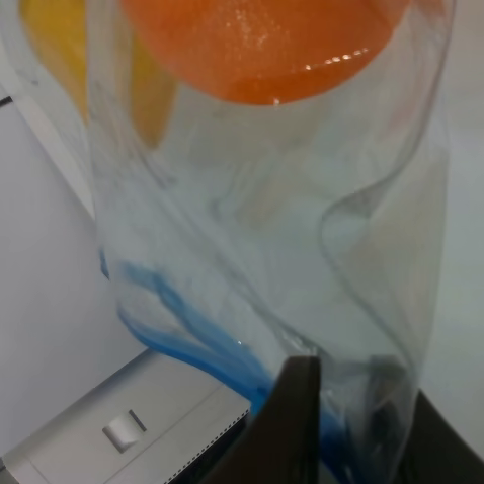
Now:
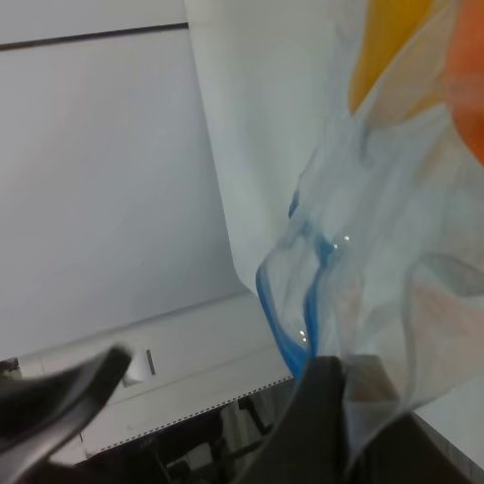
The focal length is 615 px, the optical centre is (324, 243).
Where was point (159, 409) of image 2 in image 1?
[163, 461]
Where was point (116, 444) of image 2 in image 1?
out of view
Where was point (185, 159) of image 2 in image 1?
[65, 225]
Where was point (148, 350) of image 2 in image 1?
[130, 411]
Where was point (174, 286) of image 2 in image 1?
[106, 348]
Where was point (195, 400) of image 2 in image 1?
[196, 439]
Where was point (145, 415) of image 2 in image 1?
[152, 472]
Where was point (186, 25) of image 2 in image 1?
[10, 99]
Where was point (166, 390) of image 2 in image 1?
[163, 440]
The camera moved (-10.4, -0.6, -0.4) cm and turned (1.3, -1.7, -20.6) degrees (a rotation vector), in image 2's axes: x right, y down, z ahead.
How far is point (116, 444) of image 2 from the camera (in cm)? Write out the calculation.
Match in image 1: out of view, so can't triangulate
Estimated depth: about 140.3 cm
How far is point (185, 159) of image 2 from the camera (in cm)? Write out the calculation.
Match in image 1: (65, 225)
Lens distortion: small
With the camera's turn undone = (65, 225) rotated by (-1.3, 1.7, 20.6) degrees = (106, 153)
Shift in x = 106 - 185 = -79 px
Pixels from centre = 106 - 324 = -218 px
Depth = (focal length * move right - pixels from centre * move ahead) / shift = (615 * (-10.4) - (-218) * (-0.4)) / (-79) = (-6396 - 87.2) / (-79) = -6483.2 / (-79) = 82.1 cm
